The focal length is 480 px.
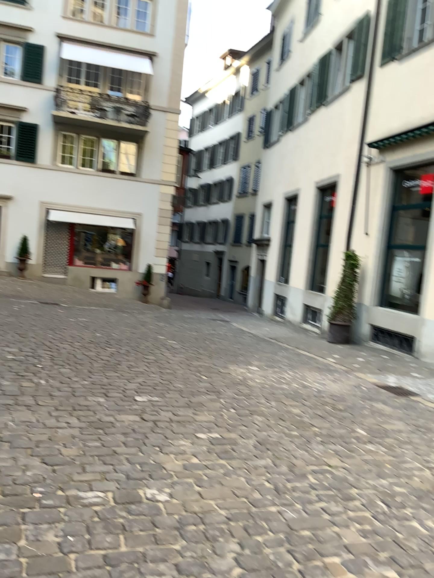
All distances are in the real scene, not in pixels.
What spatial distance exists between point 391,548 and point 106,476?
1556 millimetres

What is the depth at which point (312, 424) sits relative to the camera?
4293 mm

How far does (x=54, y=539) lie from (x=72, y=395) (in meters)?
2.21

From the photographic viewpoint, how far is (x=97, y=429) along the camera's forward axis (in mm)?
3510

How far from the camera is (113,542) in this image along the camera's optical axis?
7.08 feet

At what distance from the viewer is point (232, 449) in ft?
11.3

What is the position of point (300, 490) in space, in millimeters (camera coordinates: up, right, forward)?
(-1256, 511, 2920)

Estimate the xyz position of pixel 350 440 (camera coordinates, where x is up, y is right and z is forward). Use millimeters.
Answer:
(-1303, 1108, 3984)

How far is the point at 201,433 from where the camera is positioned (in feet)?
12.1

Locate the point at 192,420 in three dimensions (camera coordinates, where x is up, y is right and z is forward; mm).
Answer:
(-1140, -199, 4000)

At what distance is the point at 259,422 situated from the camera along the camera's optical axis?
4.17 meters

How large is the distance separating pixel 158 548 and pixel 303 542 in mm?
716

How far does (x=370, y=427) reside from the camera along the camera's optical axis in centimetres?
444

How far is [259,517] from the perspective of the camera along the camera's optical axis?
2.54 metres

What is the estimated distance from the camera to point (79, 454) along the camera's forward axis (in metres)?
3.02
